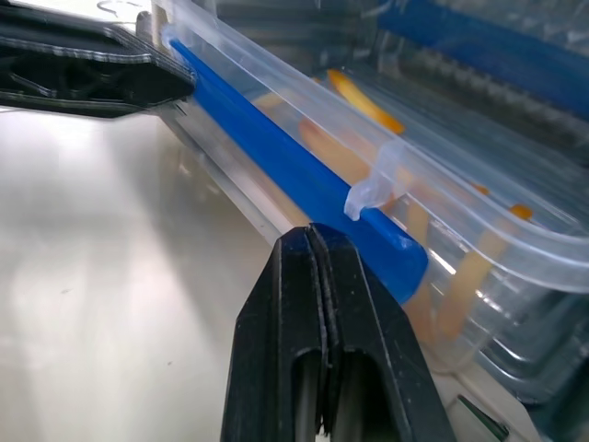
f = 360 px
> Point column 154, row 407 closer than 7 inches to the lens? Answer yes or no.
yes
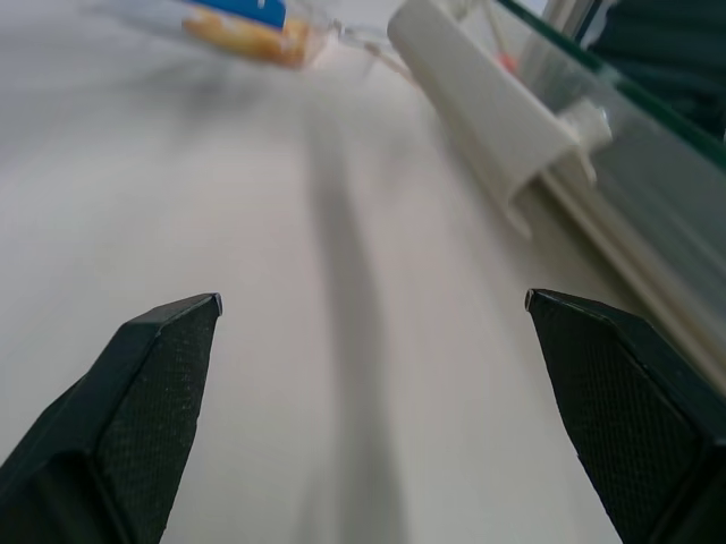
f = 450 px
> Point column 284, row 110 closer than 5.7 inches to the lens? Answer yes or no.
no
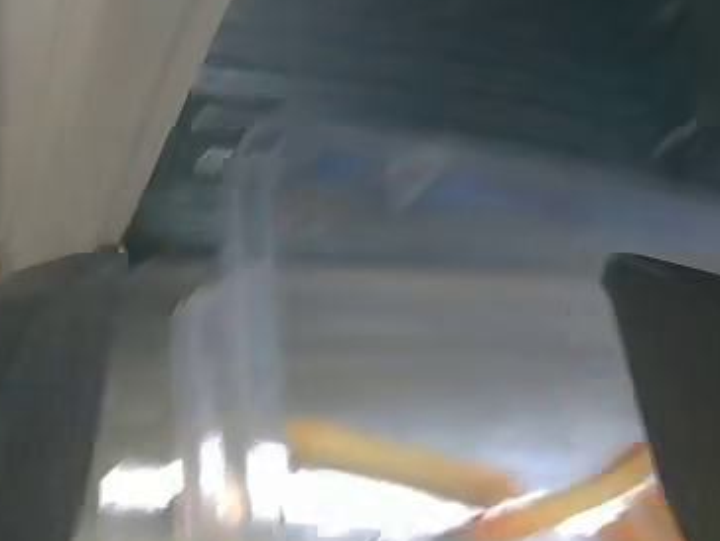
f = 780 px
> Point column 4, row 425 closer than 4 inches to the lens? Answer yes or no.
yes
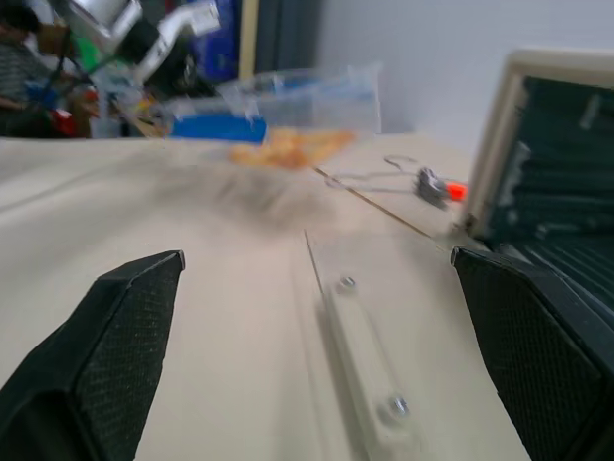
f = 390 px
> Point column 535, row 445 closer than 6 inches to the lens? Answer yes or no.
yes
